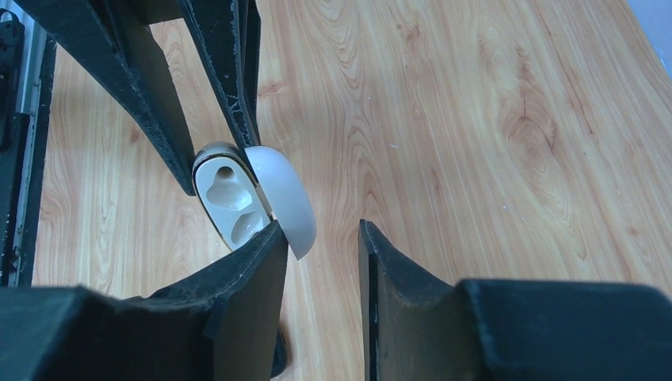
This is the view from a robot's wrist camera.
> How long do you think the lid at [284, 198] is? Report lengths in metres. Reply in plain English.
The longest measurement of the lid at [284, 198] is around 0.044 m.
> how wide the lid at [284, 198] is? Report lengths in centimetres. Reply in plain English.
A grasp on the lid at [284, 198] requires a jaw opening of about 1.4 cm.
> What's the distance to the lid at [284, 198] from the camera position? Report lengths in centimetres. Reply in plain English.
The lid at [284, 198] lies at roughly 12.4 cm from the camera.
